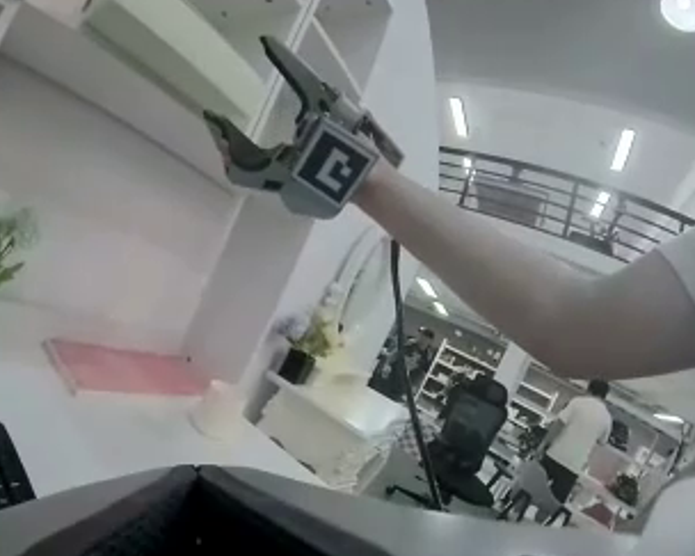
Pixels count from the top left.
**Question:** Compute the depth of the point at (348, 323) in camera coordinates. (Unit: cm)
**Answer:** 186.4cm

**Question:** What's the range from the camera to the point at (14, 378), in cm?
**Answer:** 34.8cm

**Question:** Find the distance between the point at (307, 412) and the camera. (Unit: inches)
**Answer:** 49.4in

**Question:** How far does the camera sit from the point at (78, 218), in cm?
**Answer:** 52.1cm

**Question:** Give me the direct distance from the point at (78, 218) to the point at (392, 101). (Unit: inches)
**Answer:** 55.6in

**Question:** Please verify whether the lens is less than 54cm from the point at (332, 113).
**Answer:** yes

